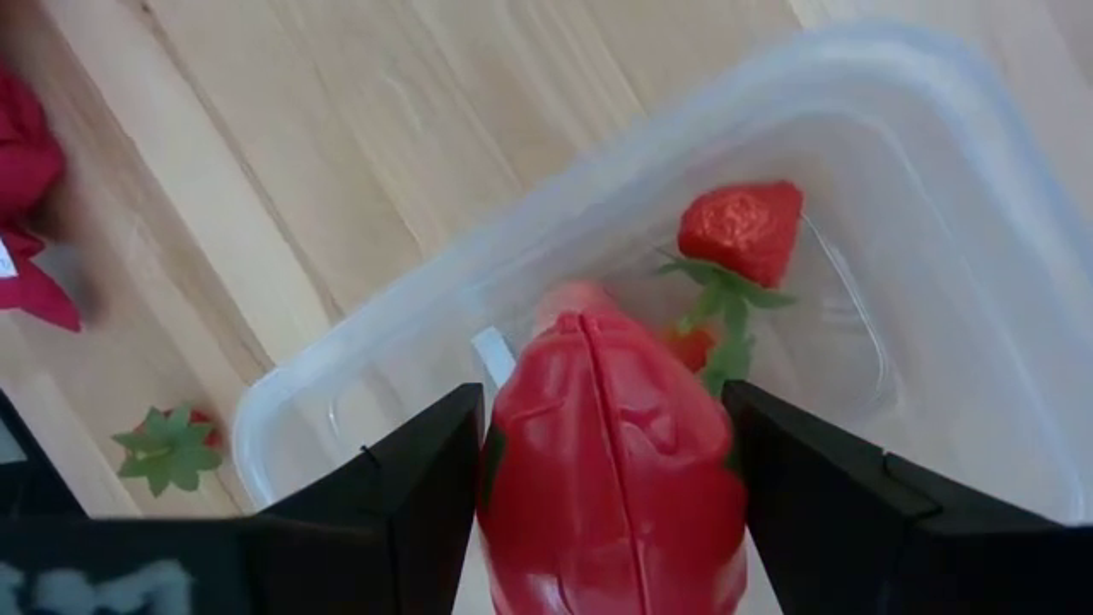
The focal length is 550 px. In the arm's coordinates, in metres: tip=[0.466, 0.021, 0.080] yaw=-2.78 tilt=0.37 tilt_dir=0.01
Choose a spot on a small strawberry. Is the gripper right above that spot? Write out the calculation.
Small strawberry: pixel (736, 229)
Where the gripper would land: (601, 403)
Offset right in the image ≈ 0.022 m
Offset up in the image ≈ 0.030 m
Image right, in the arm's axes = (cos(yaw), sin(yaw)) = (cos(-2.78), sin(-2.78)) = (-0.935, -0.354)
Image up, in the arm's axes = (-sin(yaw), cos(yaw)) = (0.354, -0.935)
Move = offset right · image right + offset up · image up = 0.022 · (-0.935, -0.354) + 0.030 · (0.354, -0.935) = (-0.010, -0.036) m
Goal = tip + move = (0.466, 0.021) + (-0.010, -0.036) = (0.456, -0.015) m
Length of the move = √((-0.010)² + (-0.036)²) = 0.037 m
Lined up (within 0.02 m)? 0.037 ≥ 0.02, so no
